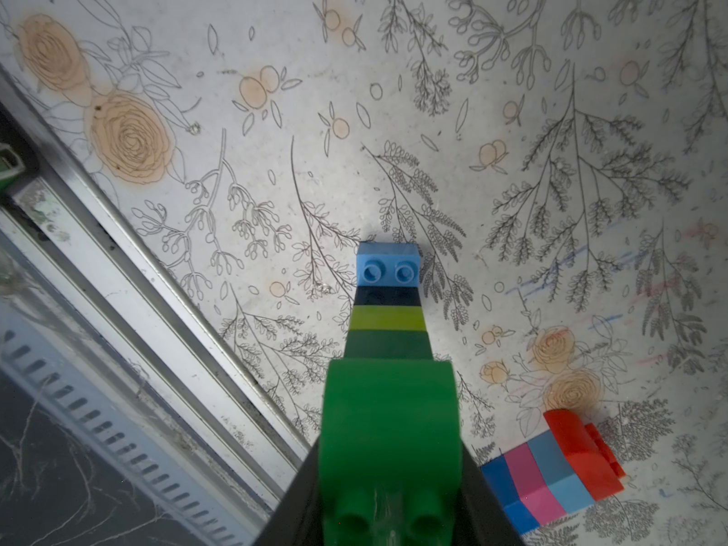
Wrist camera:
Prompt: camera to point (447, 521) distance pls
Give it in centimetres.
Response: It's roughly 6.4 cm from the lens.

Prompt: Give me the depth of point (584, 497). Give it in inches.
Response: 7.3 in from the camera.

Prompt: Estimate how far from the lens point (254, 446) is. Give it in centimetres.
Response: Looks like 22.8 cm.

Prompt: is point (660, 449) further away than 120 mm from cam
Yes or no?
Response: yes

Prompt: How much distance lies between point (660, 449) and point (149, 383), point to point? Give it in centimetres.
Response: Roughly 36.3 cm in a straight line.

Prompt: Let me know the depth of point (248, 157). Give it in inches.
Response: Somewhere near 6.2 in.

